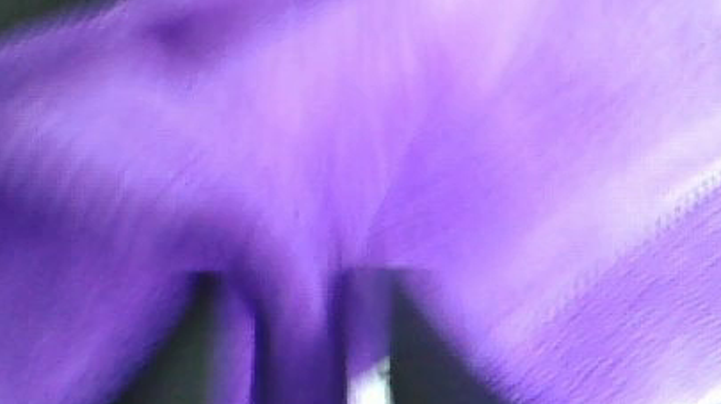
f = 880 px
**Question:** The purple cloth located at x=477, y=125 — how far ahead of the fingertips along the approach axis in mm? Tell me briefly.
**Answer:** About 59 mm along the axis.

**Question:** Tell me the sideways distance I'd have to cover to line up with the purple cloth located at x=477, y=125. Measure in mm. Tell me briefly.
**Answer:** Looks like 37 mm right.

